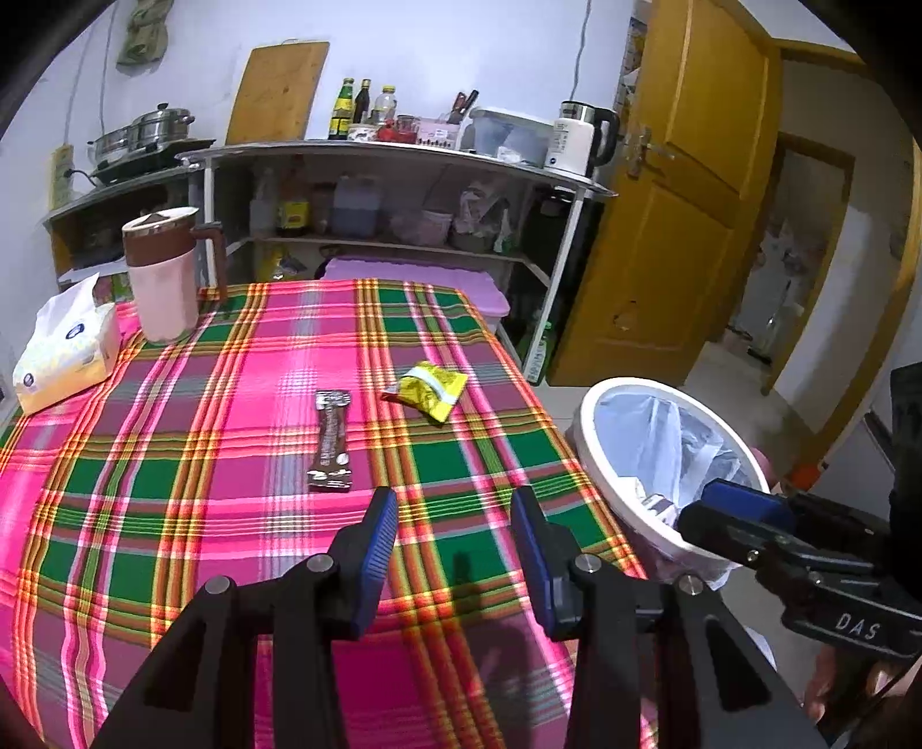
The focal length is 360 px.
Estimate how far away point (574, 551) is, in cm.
8.3
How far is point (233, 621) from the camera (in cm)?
5.4
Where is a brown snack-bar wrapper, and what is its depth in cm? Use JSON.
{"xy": [331, 441], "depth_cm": 22.7}
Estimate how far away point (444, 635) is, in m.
0.15
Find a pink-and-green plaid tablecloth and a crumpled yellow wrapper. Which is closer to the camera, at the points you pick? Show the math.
Pink-and-green plaid tablecloth: at (189, 461), depth ≈ 19.4 cm
Crumpled yellow wrapper: at (429, 390), depth ≈ 26.8 cm
Depths: 19.4 < 26.8
Closer to the camera: pink-and-green plaid tablecloth
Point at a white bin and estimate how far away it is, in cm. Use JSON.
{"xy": [599, 456], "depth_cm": 26.6}
